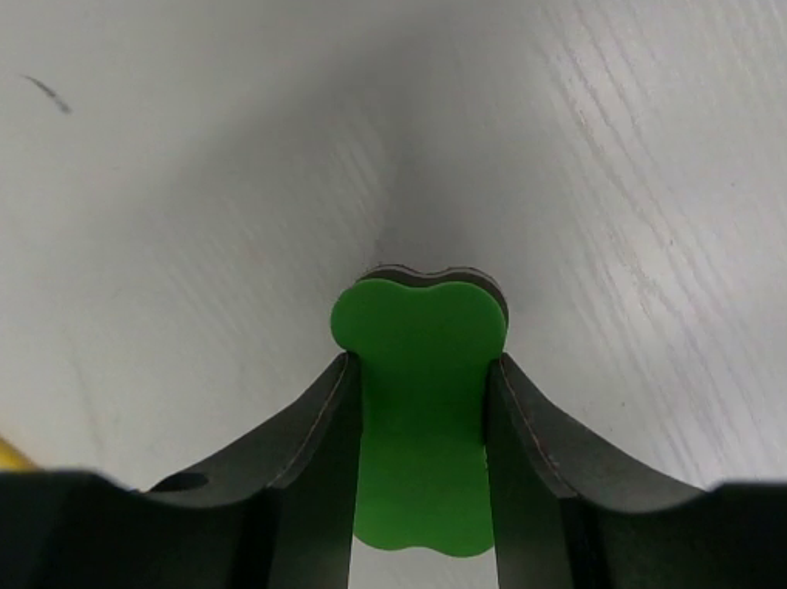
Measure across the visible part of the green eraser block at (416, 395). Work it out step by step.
Physical size ≈ 6.8 cm
Edges: (414, 547), (419, 286)
Apparent size = √((419 − 414)² + (547 − 286)²) = 261 px
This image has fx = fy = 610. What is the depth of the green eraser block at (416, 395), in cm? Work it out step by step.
Distance from the camera = focal length × physical size / apparent size = 610 × 6.8 / 261 = 15.9 cm
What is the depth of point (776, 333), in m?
0.169
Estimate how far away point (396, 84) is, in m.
0.153
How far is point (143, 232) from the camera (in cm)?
17.4
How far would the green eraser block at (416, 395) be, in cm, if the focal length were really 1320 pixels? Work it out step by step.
Distance from the camera = focal length × physical size / apparent size = 1320 × 6.8 / 261 = 34.4 cm
